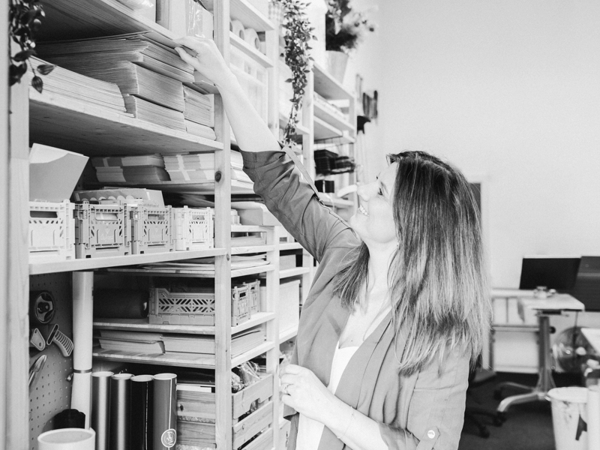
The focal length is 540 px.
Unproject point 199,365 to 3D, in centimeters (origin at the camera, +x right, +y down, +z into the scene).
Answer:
(-29, 40, 154)

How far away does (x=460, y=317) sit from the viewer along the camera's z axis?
4.24ft

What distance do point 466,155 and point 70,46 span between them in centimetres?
521

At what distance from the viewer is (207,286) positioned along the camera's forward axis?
189 centimetres

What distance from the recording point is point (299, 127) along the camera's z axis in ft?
8.24

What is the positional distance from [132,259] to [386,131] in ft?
17.5

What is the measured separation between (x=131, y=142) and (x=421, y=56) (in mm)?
5301

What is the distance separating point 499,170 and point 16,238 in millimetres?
5600

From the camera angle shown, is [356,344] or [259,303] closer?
[356,344]

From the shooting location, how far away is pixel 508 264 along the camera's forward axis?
5737 mm

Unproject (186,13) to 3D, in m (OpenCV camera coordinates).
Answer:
(-0.29, -0.53, 1.37)

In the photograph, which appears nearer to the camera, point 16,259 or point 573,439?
point 16,259

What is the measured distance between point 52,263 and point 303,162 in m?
1.87

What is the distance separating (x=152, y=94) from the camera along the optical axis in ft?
4.11

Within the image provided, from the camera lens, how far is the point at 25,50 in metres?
0.81

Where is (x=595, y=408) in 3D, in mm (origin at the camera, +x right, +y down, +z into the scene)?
(1555, 966, 2866)

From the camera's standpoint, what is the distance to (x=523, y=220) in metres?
5.70

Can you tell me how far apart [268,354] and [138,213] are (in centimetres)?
101

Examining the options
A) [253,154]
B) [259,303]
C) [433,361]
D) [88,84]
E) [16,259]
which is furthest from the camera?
[259,303]

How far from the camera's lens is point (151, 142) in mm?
1384

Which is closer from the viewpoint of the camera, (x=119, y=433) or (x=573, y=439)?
(x=119, y=433)

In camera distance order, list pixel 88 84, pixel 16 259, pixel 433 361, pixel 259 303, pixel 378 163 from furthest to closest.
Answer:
pixel 378 163 > pixel 259 303 > pixel 433 361 > pixel 88 84 > pixel 16 259

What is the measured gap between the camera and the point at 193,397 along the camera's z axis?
5.16ft
